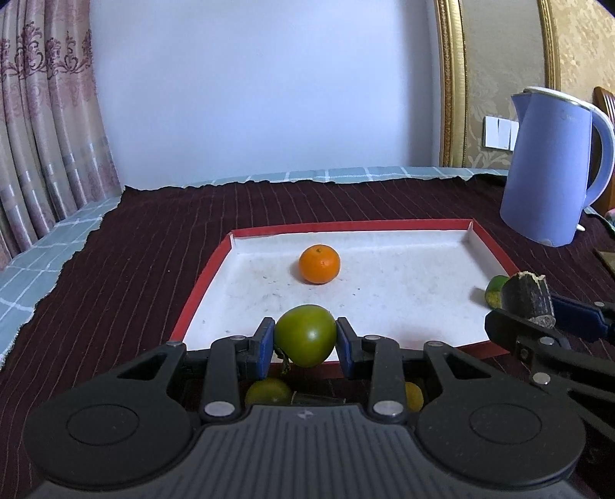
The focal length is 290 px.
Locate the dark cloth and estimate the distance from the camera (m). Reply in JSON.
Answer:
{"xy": [135, 246], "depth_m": 0.411}

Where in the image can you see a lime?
(496,291)

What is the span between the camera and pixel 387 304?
264mm

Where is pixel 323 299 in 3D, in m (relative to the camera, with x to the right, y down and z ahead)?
(0.018, 0.044, 0.280)

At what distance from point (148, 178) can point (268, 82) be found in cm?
59.2

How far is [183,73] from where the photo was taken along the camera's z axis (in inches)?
29.56

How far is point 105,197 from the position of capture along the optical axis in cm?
100.1

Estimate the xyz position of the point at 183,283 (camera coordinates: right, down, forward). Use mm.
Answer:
(-143, 34, 320)

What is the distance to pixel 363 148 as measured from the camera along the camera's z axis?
0.83 meters

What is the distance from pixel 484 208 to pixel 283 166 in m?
0.64

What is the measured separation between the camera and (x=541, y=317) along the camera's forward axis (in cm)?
10.4

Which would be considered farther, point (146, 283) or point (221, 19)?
point (221, 19)

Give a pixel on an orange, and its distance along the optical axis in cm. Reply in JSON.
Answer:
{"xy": [320, 264], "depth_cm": 28.7}

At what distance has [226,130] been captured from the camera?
2.805 ft

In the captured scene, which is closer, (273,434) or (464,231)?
(273,434)

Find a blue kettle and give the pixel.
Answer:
(554, 165)

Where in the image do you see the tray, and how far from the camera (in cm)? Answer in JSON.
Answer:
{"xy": [494, 246], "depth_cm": 27.8}

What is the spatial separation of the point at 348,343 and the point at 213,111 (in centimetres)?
92.6

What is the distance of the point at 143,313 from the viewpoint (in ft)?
0.91

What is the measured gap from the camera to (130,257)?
38.2cm

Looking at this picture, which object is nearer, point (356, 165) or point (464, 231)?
point (464, 231)

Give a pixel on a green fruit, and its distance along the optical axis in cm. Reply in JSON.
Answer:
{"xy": [306, 335], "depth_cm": 13.2}

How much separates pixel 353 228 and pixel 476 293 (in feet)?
0.53
